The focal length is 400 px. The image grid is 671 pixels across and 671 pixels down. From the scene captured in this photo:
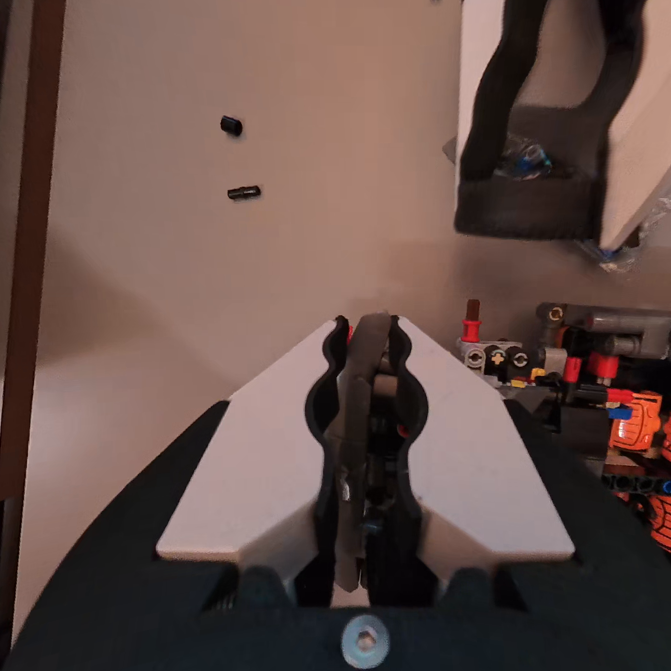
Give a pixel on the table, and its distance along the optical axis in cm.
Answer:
(304, 91), 21.4 cm

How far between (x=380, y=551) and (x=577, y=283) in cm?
14.7

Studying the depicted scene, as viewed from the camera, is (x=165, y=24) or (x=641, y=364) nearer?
(x=641, y=364)

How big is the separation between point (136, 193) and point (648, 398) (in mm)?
262

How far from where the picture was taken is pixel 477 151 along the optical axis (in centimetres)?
12.8

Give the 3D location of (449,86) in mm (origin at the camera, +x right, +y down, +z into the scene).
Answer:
(56, -118, 196)

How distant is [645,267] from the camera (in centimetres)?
17.4

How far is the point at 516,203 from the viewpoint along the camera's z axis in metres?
0.102

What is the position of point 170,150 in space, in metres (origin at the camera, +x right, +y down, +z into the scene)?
(-0.086, -0.097, 0.231)

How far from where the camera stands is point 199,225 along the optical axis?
0.227 meters

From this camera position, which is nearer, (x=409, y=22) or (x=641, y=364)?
(x=641, y=364)

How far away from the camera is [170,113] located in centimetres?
23.1

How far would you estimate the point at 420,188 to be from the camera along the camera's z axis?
0.199m

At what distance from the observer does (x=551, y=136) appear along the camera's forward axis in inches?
7.23

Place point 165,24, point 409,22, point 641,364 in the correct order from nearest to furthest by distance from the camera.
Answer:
point 641,364
point 409,22
point 165,24

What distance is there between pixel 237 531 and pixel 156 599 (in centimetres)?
1.4

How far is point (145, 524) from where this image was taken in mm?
68

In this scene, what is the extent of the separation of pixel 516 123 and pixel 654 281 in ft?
0.317
